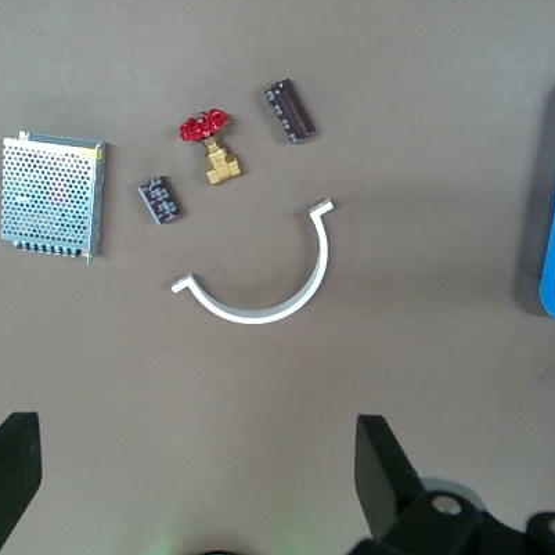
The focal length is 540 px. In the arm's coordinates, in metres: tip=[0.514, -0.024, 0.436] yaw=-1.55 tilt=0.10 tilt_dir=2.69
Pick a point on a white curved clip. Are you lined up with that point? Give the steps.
White curved clip: pixel (249, 317)
Where the gripper would land: (239, 227)
Gap right in the picture ≈ 0.010 m
Gap up in the picture ≈ -0.100 m
Picture right, in the arm's axes = (cos(yaw), sin(yaw)) = (cos(-1.55), sin(-1.55)) = (0.021, -1.000)
Picture up, in the arm's axes = (-sin(yaw), cos(yaw)) = (1.000, 0.021)
Move = gap right * picture right + gap up * picture up = 0.010 * (0.021, -1.000) + (-0.100) * (1.000, 0.021) = (-0.100, -0.012) m
Goal = tip + move = (0.514, -0.024) + (-0.100, -0.012) = (0.414, -0.036) m
Distance to move = sqrt((-0.100)^2 + (-0.012)^2) = 0.101 m
Lined up (within 0.02 m)? 0.101 >= 0.02, so no
